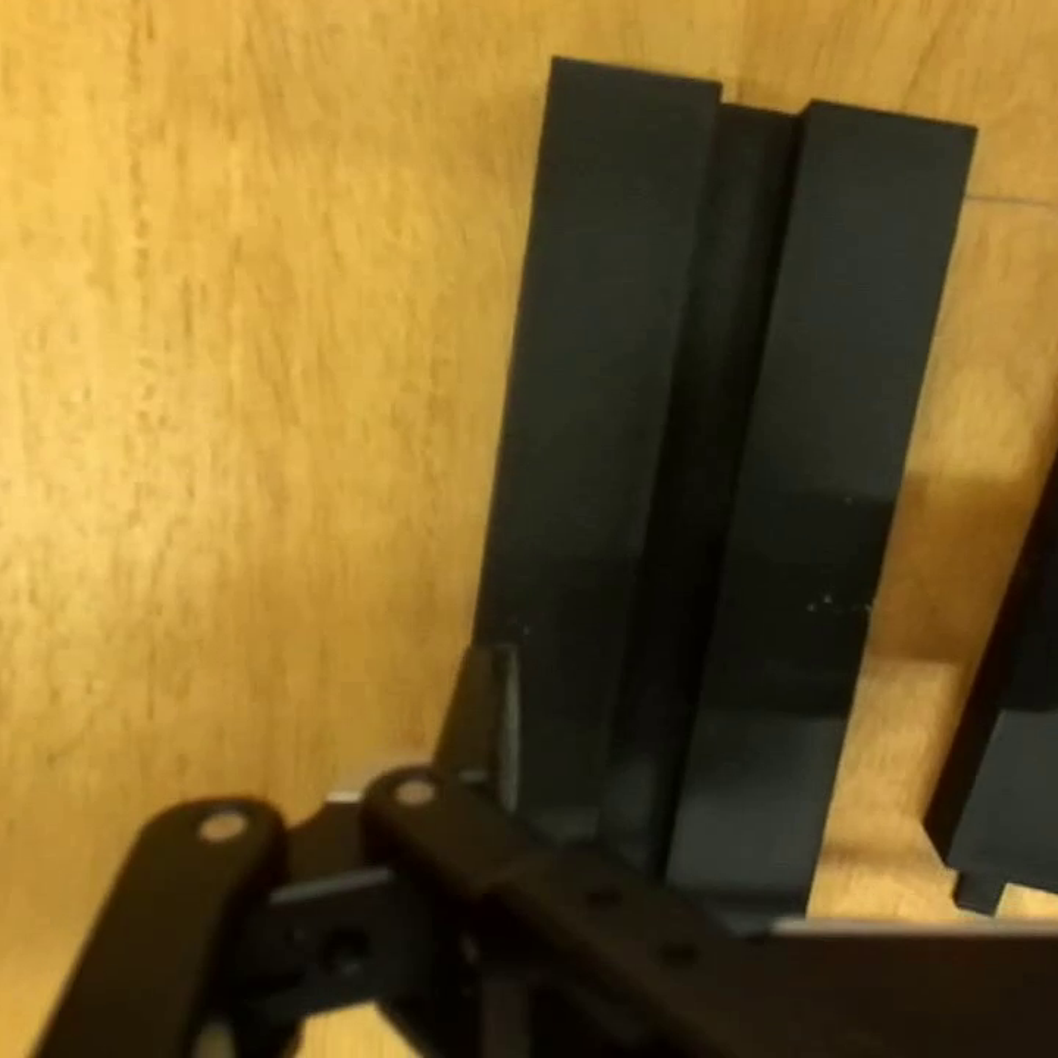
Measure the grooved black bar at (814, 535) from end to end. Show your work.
Physical size ≈ 13.3 cm
Opposite edges: (746, 913), (890, 115)
Size in pixels = sqrt((890 - 746)^2 + (913 - 115)^2) = 811 px
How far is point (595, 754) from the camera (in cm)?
18.0
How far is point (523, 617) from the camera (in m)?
0.175
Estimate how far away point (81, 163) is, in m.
0.174
